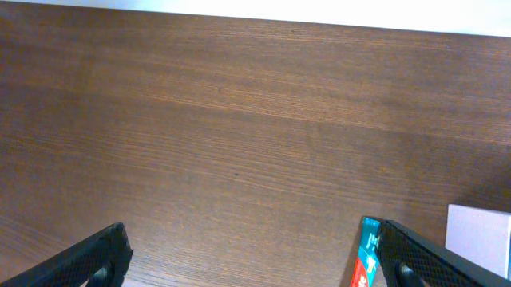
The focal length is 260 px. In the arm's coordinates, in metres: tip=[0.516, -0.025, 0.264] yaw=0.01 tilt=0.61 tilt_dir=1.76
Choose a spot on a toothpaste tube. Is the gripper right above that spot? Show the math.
Toothpaste tube: pixel (366, 264)
Where the gripper would land: (278, 196)
Gap right in the picture ≈ 0.110 m
Gap up in the picture ≈ -0.082 m
Picture right, in the arm's axes = (cos(yaw), sin(yaw)) = (cos(0.01), sin(0.01)) = (1.000, 0.010)
Picture up, in the arm's axes = (-sin(yaw), cos(yaw)) = (-0.010, 1.000)
Move = gap right · picture right + gap up · picture up = 0.110 · (1.000, 0.010) + (-0.082) · (-0.010, 1.000) = (0.111, -0.081) m
Goal = tip + move = (0.516, -0.025) + (0.111, -0.081) = (0.627, -0.106) m
Length of the move = √(0.111² + (-0.081)²) = 0.137 m
Lined up (within 0.02 m)? 0.137 ≥ 0.02, so no
